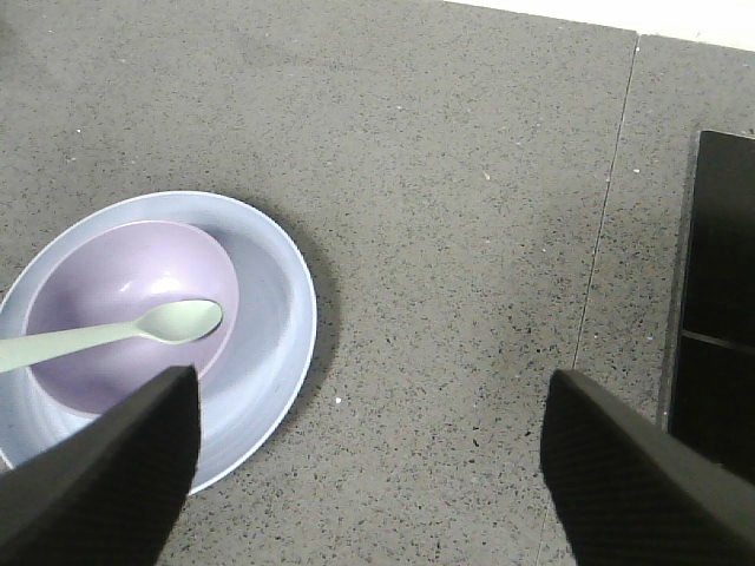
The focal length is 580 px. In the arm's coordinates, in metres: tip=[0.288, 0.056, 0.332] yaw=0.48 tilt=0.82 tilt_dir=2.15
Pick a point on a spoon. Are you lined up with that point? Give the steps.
Spoon: pixel (177, 323)
Spot straight below the gripper: (410, 499)
Offset right in the image ≈ -0.161 m
Offset up in the image ≈ 0.112 m
Image right, in the arm's axes = (cos(yaw), sin(yaw)) = (cos(0.48), sin(0.48)) = (0.887, 0.462)
Image up, in the arm's axes = (-sin(yaw), cos(yaw)) = (-0.462, 0.887)
Move = offset right · image right + offset up · image up = -0.161 · (0.887, 0.462) + 0.112 · (-0.462, 0.887) = (-0.195, 0.025) m
New position = tip + move = (0.288, 0.056) + (-0.195, 0.025) = (0.093, 0.081) m
Distance to move = √((-0.195)² + 0.025²) = 0.197 m
Lined up (within 0.02 m)? 0.197 ≥ 0.02, so no
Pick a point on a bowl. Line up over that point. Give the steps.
Bowl: pixel (137, 265)
Spot straight below the gripper: (410, 499)
Offset right in the image ≈ -0.198 m
Offset up in the image ≈ 0.157 m
Image right, in the arm's axes = (cos(yaw), sin(yaw)) = (cos(0.48), sin(0.48)) = (0.887, 0.462)
Image up, in the arm's axes = (-sin(yaw), cos(yaw)) = (-0.462, 0.887)
Move = offset right · image right + offset up · image up = -0.198 · (0.887, 0.462) + 0.157 · (-0.462, 0.887) = (-0.248, 0.048) m
New position = tip + move = (0.288, 0.056) + (-0.248, 0.048) = (0.040, 0.104) m
Distance to move = √((-0.248)² + 0.048²) = 0.253 m
Lined up to begin with (within 0.02 m)? 0.253 ≥ 0.02, so no
